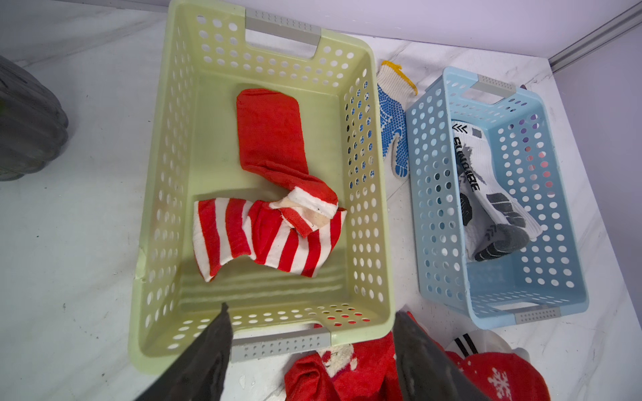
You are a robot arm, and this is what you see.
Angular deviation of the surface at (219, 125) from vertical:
89 degrees
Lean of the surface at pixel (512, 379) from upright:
32 degrees
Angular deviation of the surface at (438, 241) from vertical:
3 degrees
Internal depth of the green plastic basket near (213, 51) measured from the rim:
8.2 cm
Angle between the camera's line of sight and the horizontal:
68 degrees
